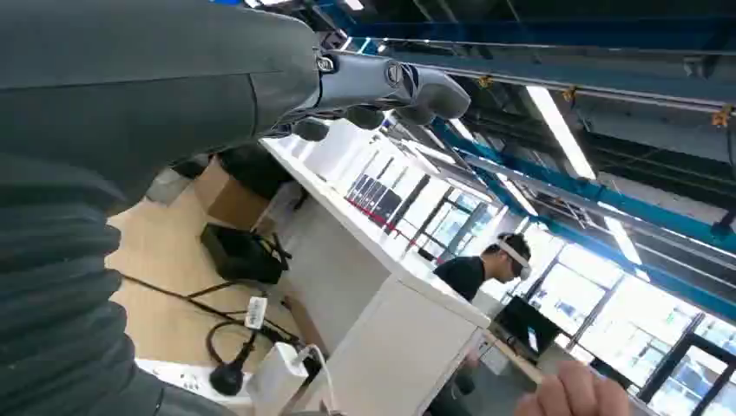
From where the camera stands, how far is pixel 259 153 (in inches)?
39.90

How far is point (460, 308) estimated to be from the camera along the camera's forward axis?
1.604ft

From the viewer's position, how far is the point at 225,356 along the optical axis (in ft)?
1.652
